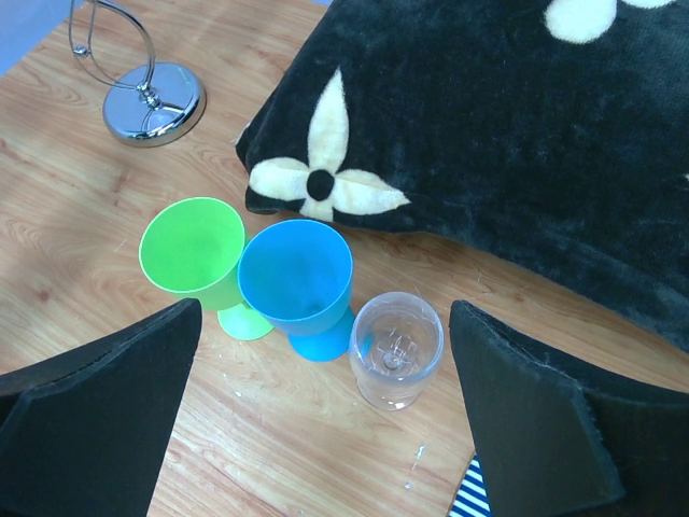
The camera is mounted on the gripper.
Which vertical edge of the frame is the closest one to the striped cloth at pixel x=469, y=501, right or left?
Right

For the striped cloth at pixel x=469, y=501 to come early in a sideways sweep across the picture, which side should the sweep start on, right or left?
Right

